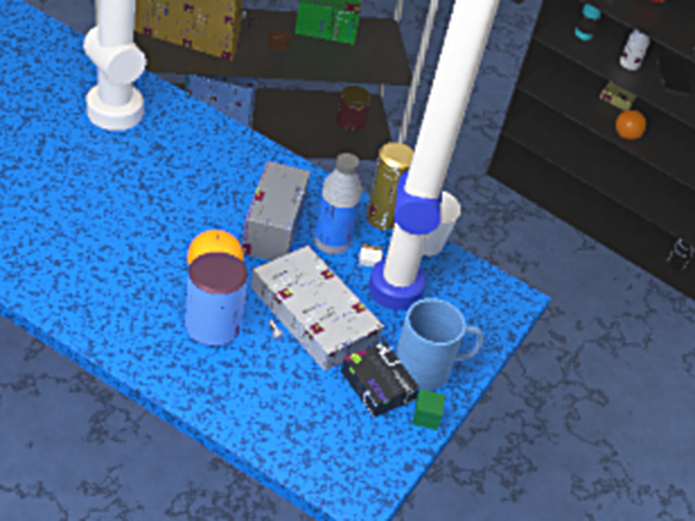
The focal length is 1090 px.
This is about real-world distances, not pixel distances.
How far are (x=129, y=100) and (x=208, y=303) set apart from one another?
46.7 cm

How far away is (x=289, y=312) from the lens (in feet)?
4.78

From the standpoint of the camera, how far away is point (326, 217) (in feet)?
5.08

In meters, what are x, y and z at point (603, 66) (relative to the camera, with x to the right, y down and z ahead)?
(0.638, -0.484, 2.687)

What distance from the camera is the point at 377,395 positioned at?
138.4 centimetres

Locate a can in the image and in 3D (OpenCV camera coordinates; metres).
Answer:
(215,298), at (-0.164, 0.048, 1.371)

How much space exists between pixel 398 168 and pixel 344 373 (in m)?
0.31

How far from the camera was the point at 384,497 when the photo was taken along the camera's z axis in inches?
51.95

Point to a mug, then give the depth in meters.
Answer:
(436, 328), 1.459 meters

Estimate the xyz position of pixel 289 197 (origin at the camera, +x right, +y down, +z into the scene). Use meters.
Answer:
(-0.081, -0.089, 1.558)

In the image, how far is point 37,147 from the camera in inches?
65.06

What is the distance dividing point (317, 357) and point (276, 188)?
26.9 centimetres

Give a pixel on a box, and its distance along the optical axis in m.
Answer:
(317, 307), 1.465 m

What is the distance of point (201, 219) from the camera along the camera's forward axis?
160.0 cm

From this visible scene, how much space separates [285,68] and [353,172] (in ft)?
4.53

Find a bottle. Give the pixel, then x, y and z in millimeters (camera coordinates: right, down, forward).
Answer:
(339, 206), at (-11, -75, 1523)

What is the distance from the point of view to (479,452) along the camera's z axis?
7.890 ft

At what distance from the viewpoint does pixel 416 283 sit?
152.8 cm
